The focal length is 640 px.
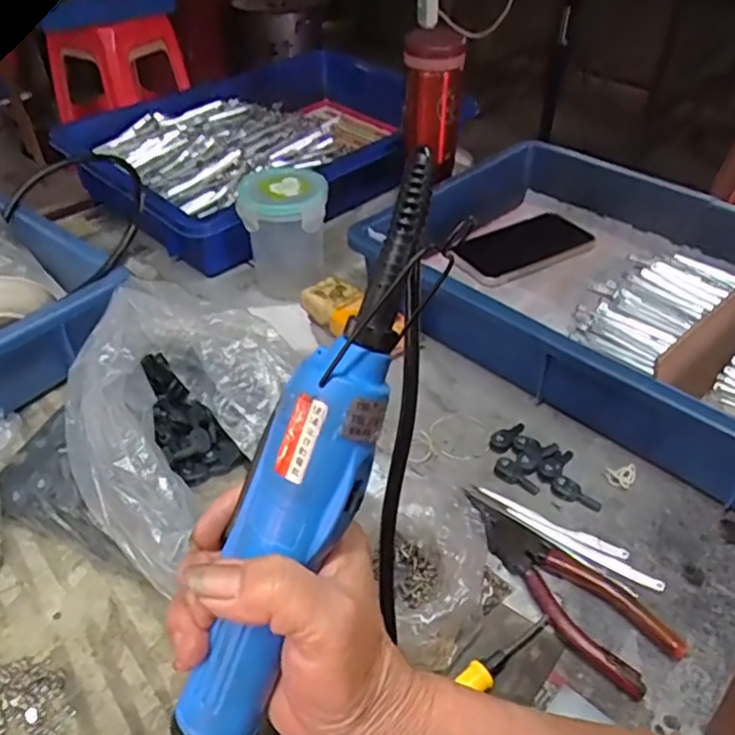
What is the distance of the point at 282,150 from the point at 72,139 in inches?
8.71

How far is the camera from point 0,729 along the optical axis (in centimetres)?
33.3

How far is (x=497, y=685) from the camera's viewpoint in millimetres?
347

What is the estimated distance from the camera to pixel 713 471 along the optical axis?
41.3 centimetres

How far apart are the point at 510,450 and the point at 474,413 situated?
0.050m

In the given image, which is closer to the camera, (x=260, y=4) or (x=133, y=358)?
(x=133, y=358)

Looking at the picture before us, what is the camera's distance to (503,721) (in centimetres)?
24.6

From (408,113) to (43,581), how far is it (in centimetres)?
53.5

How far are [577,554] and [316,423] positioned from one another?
260 mm

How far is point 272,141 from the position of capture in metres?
0.676

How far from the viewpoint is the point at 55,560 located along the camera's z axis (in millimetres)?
408

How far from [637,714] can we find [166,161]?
0.632 metres

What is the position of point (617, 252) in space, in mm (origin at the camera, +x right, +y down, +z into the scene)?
(246, -113, 632)

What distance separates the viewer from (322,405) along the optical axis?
21.8 centimetres

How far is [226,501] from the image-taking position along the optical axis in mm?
252

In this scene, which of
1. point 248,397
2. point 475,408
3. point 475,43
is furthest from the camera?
point 475,43

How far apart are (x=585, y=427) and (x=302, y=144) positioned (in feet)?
1.409

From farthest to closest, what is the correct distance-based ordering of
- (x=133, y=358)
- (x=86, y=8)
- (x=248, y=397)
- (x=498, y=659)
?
(x=86, y=8), (x=133, y=358), (x=248, y=397), (x=498, y=659)

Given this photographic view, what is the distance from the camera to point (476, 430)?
0.491m

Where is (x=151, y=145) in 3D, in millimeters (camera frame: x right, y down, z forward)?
(-229, -236, 683)

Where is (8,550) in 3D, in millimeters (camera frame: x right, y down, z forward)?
(-230, 117, 411)

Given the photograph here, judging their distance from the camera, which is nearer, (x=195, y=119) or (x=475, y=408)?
(x=475, y=408)

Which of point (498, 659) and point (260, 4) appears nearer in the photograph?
point (498, 659)
